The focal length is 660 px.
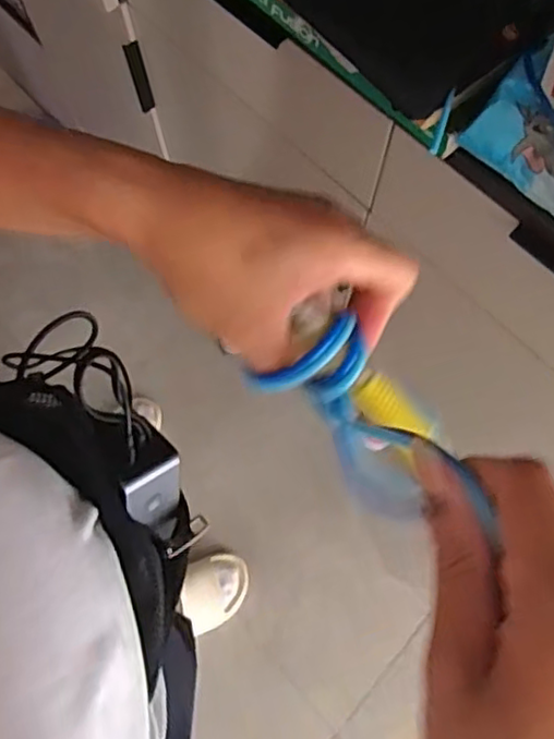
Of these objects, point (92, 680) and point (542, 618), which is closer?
point (542, 618)

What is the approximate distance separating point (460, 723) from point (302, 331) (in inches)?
6.27

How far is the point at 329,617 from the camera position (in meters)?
1.407

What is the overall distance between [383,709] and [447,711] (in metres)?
1.200

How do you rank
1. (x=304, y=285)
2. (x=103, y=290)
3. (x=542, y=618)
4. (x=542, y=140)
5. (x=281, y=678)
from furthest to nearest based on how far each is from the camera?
(x=103, y=290) > (x=281, y=678) > (x=542, y=140) > (x=304, y=285) > (x=542, y=618)

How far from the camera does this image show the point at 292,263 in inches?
11.68

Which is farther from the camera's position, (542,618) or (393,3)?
(393,3)

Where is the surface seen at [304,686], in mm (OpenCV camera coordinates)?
(51, 535, 1401)

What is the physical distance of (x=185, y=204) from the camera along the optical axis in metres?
0.287

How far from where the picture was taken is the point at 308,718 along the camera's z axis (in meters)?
1.388

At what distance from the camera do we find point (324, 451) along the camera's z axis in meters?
1.438

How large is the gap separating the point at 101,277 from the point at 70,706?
1.372 metres

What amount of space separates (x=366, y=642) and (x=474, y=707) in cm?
120.5

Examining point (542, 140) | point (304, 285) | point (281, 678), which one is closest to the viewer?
point (304, 285)

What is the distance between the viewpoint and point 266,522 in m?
1.473

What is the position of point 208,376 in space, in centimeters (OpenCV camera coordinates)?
(-15.1, -0.8, 153.5)

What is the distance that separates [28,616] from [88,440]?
0.170 metres

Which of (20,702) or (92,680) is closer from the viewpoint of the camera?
(20,702)

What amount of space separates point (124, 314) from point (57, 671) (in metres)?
1.281

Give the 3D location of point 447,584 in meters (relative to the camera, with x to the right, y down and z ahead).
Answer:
(0.058, 0.067, 0.252)

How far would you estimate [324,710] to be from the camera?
138.1 centimetres

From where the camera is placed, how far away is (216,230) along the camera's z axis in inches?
11.33

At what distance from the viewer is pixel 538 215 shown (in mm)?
467
